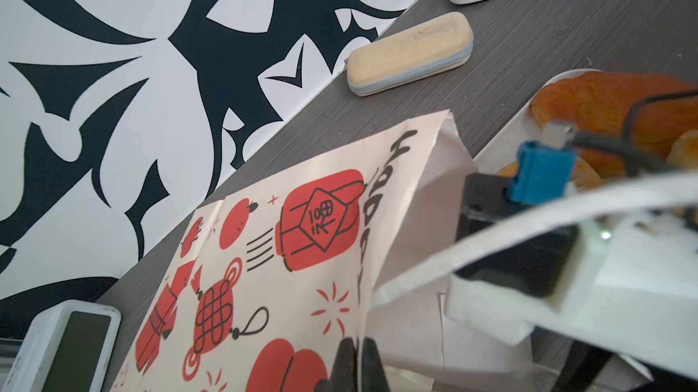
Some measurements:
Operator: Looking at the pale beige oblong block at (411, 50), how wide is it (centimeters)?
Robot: 7.0cm
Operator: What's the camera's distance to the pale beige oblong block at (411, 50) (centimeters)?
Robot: 36.6cm
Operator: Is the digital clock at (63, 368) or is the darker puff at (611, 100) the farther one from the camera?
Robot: The digital clock
